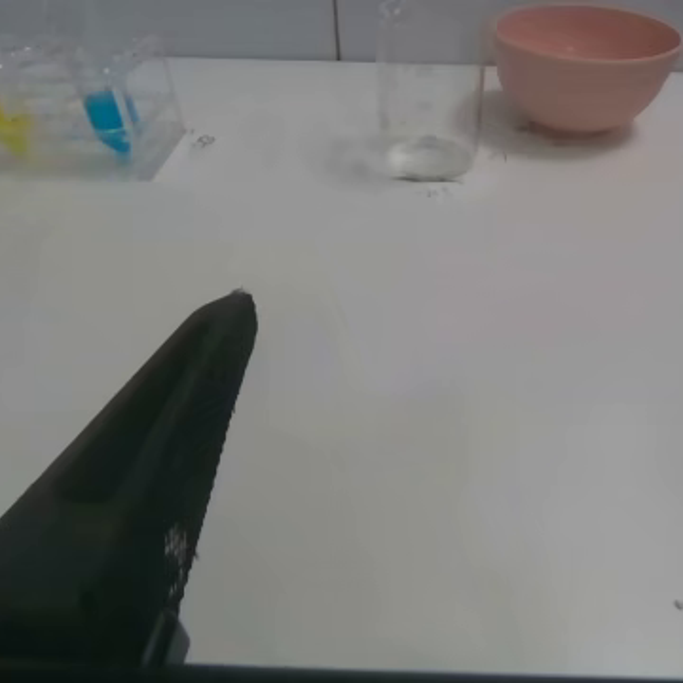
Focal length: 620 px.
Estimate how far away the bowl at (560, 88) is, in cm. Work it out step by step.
Actual size ≈ 12.6 cm
Edge pixels: (498, 69), (670, 69)
Size in pixels = 670 − 498 = 172 px
Depth = focal length × actual size ÷ size in pixels = 620 × 12.6 ÷ 172 = 45.4 cm
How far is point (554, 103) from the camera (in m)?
0.462
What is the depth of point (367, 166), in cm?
46.4
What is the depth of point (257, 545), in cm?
23.8
